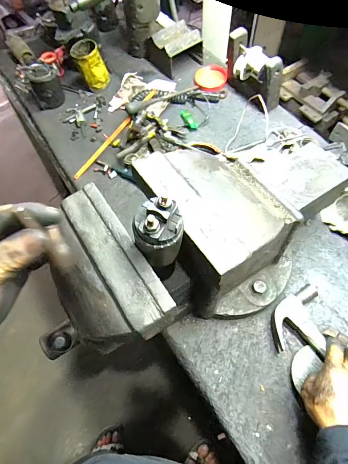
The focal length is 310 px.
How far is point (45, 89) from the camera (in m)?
0.839
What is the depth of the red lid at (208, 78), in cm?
88.7
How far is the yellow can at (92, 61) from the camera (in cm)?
88.7
